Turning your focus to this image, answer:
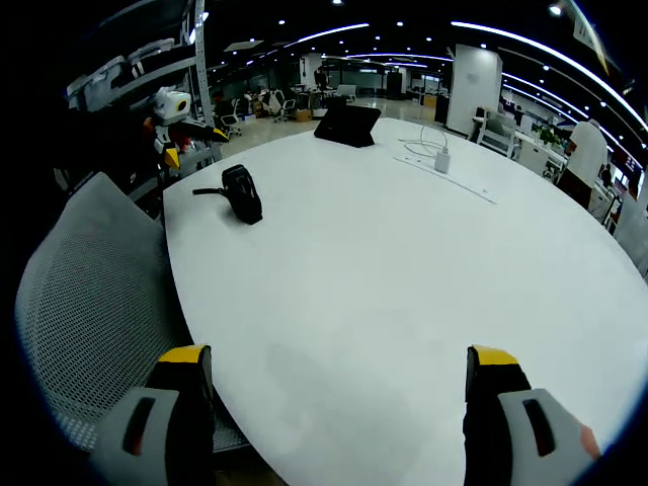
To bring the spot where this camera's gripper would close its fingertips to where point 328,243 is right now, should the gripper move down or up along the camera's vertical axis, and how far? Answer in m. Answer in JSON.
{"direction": "up", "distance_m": 0.069}

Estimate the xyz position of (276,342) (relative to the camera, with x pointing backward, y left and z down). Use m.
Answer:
(-0.203, 0.058, 0.097)

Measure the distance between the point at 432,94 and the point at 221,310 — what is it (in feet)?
22.176

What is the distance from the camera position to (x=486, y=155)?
672 millimetres

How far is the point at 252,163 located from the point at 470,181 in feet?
1.983

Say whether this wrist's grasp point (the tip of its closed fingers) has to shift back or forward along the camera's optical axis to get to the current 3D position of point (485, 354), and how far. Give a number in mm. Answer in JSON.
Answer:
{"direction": "back", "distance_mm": 47}

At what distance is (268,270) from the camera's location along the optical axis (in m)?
0.273

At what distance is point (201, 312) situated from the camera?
0.225 m

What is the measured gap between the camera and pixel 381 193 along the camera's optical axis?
40.5cm

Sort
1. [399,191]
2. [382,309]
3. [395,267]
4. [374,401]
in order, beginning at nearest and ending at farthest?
[374,401] < [382,309] < [395,267] < [399,191]

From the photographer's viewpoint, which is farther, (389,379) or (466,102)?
(466,102)

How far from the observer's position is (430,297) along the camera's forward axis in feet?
0.773

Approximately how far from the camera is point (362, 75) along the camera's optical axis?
4800 millimetres

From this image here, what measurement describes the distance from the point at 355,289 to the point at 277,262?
11.0 cm

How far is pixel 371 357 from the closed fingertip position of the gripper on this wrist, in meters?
0.085

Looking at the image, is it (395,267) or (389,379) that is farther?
(395,267)

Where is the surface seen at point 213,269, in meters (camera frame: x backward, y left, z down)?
(-0.276, 0.172, 0.030)

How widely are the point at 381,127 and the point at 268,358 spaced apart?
3.196ft

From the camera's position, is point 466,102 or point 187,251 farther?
point 466,102

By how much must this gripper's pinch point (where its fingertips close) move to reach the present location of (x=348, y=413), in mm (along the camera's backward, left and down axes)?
(-25, -10, 85)

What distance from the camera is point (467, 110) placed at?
3.637m

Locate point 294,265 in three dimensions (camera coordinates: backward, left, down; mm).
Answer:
(-279, 50, 22)

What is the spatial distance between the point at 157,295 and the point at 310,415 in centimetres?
26.1

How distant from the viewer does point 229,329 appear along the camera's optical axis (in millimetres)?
211

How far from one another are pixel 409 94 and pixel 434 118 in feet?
4.271

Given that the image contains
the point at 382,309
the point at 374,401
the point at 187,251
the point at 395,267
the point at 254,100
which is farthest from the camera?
the point at 254,100

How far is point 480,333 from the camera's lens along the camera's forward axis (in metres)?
0.193
